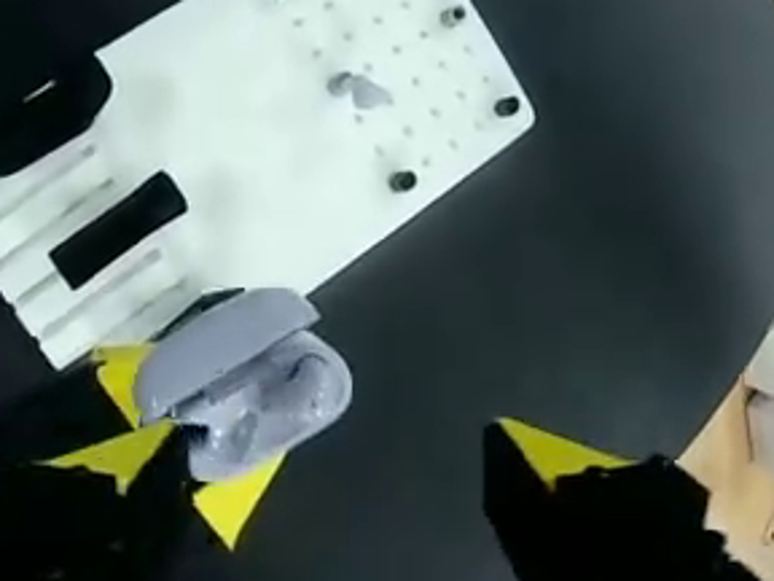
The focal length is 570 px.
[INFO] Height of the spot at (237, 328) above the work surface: 15.8 cm
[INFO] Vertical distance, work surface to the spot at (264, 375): 14.8 cm
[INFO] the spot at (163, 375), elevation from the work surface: 15.7 cm
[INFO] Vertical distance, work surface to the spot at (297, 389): 14.8 cm
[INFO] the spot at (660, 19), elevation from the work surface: 0.0 cm
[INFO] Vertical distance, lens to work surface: 28.1 cm
